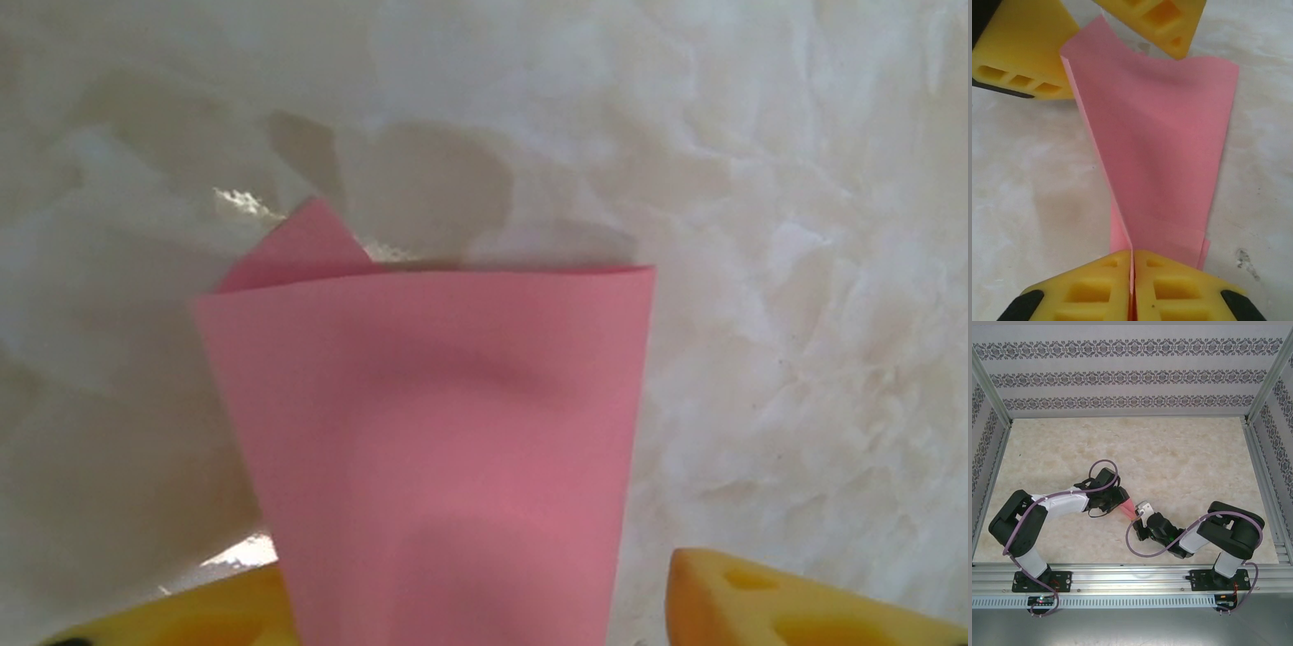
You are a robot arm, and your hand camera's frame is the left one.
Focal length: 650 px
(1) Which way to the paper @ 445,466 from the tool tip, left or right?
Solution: Left
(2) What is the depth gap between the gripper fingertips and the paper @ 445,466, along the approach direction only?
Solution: 0.6 cm
